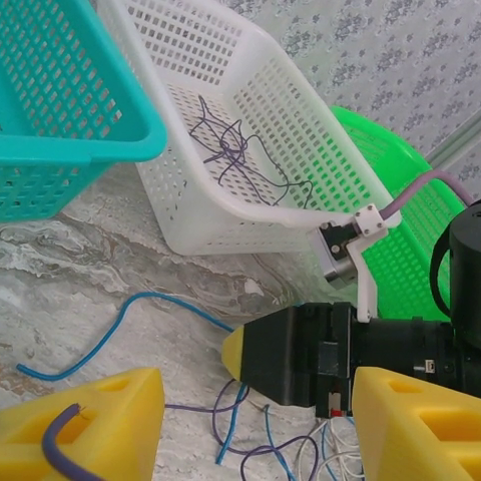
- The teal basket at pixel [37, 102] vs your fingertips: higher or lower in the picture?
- Higher.
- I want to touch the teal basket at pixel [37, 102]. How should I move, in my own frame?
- Left by 6.8 in, up by 1.5 in, forward by 9.9 in.
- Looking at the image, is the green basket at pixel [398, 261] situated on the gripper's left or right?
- Right.
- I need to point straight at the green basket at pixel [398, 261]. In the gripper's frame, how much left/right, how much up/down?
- Right by 6.2 in, down by 5.4 in.
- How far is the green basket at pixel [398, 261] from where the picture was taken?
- 17.3 in.
